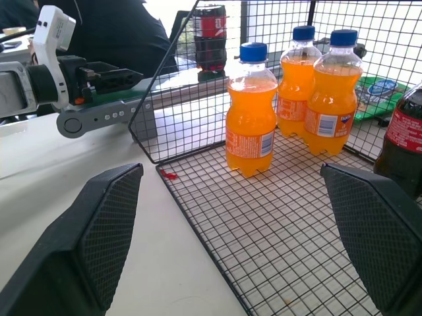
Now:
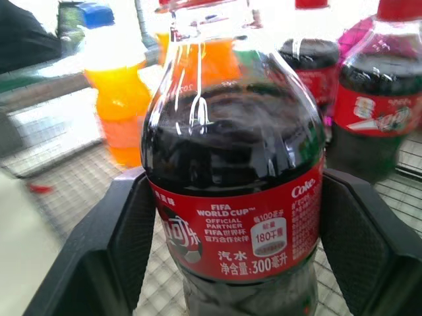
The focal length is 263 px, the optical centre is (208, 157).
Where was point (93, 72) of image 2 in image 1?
[236, 92]
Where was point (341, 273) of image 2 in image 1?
on the gripper
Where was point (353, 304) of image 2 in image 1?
on the gripper
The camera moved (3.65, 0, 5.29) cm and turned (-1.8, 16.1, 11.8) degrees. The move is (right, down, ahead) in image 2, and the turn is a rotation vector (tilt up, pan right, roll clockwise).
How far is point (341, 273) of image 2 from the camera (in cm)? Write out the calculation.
Match in image 1: it moves with the camera, so can't triangulate
Estimated depth ≈ 7.4 cm
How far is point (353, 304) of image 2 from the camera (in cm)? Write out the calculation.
Match in image 1: it moves with the camera, so can't triangulate
Estimated depth ≈ 6.8 cm
